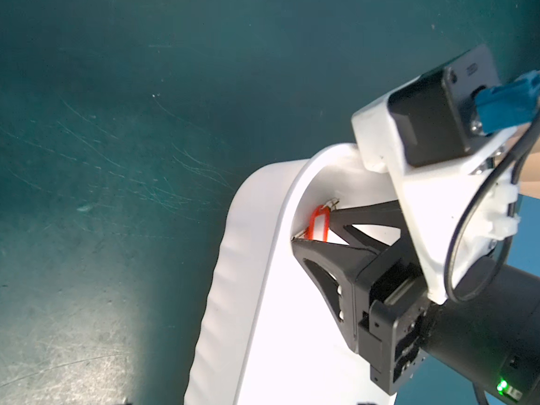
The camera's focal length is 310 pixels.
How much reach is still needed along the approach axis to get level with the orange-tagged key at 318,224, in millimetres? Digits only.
146
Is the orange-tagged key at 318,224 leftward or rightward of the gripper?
right
